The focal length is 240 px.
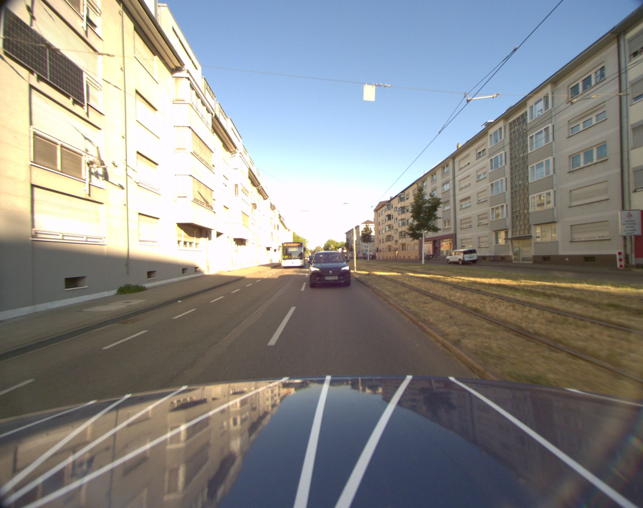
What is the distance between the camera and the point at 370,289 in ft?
31.1

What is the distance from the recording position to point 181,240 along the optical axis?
14361 millimetres

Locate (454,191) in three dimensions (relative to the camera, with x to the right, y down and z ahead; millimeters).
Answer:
(19453, -9120, 34444)

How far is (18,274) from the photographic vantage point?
20.7 ft

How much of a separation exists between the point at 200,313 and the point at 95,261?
4.67 meters

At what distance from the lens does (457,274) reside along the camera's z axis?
42.3 ft

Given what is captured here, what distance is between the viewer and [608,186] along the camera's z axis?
1580 cm

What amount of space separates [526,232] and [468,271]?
50.5ft

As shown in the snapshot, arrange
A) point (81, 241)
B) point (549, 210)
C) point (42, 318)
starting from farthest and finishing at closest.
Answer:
point (549, 210), point (81, 241), point (42, 318)

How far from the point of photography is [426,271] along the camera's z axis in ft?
52.4

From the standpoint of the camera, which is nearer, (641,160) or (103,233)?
(103,233)

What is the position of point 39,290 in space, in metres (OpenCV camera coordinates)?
(-7.70, 1.01, 6.79)

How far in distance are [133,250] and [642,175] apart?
92.7 feet

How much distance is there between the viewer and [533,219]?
2113 cm

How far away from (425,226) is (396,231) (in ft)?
123

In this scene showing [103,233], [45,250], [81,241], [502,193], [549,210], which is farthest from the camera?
[502,193]

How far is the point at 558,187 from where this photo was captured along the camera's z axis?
19.2 m

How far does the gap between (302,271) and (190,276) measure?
931cm

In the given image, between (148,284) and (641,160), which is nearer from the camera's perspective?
(148,284)

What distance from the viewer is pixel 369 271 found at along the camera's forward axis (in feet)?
58.4

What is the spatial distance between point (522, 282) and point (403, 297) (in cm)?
564

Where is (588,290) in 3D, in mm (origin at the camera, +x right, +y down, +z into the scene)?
(8545, 1163, 7363)

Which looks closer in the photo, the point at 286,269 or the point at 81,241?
the point at 81,241
